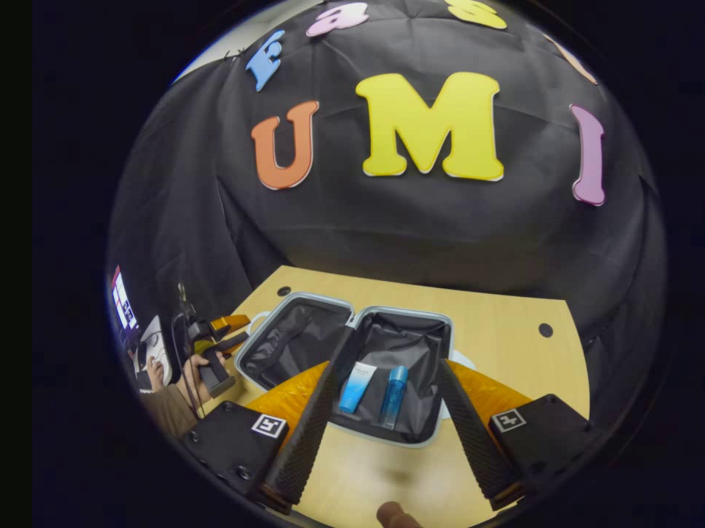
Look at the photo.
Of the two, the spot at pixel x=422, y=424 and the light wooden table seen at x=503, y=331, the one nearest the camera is the spot at pixel x=422, y=424.
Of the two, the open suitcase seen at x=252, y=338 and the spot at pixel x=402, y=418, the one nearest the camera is the spot at pixel x=402, y=418.
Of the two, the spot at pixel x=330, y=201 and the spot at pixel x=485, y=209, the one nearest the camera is the spot at pixel x=485, y=209.
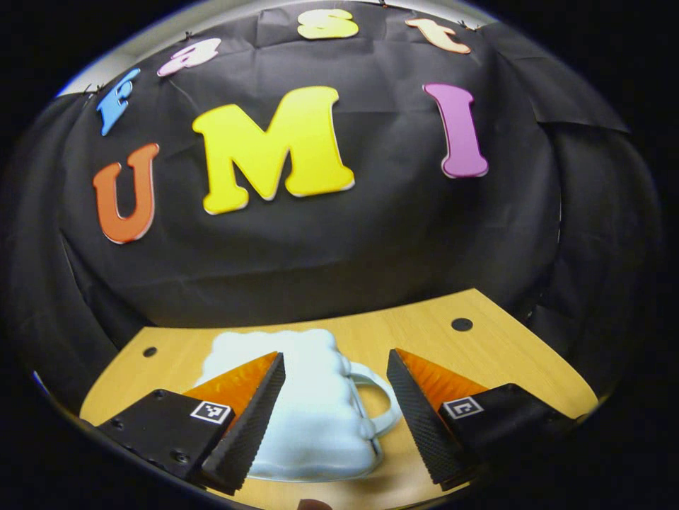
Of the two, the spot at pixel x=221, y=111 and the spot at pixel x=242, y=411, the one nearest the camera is the spot at pixel x=242, y=411.
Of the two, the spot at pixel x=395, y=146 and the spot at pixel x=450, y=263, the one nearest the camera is the spot at pixel x=395, y=146.
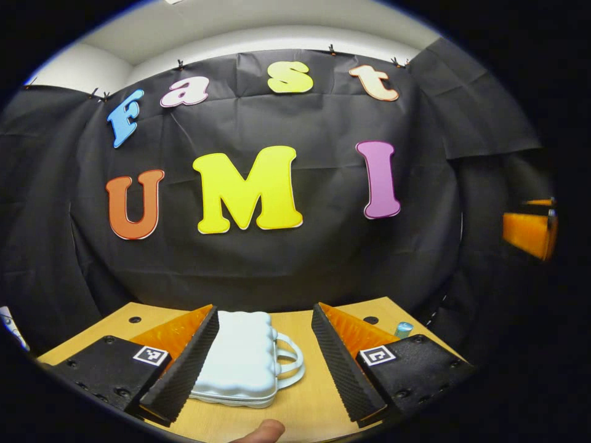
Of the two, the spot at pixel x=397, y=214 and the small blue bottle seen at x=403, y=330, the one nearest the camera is the small blue bottle seen at x=403, y=330.
